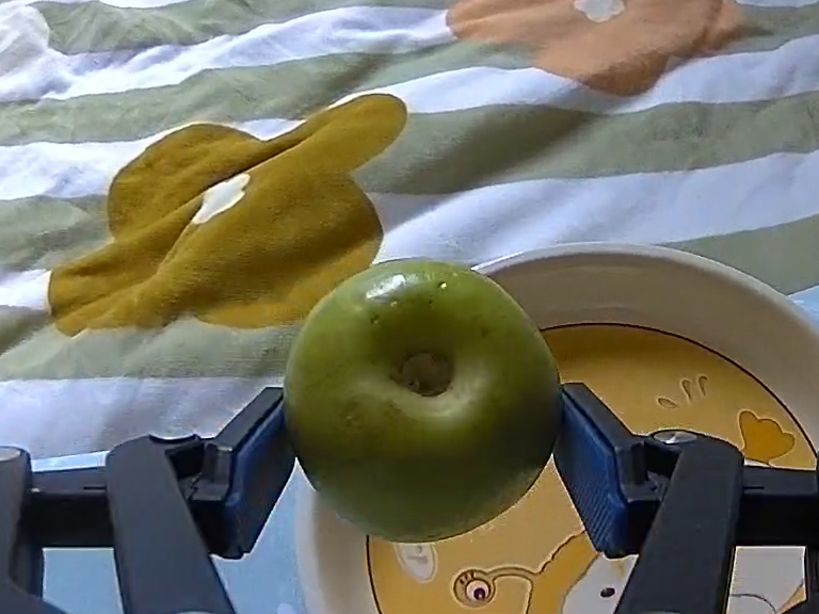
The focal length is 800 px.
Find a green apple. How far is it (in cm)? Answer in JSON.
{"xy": [423, 397], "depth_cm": 12.3}
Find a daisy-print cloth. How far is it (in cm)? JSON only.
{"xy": [32, 171], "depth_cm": 64.3}
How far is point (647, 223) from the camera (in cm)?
57.1
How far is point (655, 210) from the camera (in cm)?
57.7
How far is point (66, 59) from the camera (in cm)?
74.3
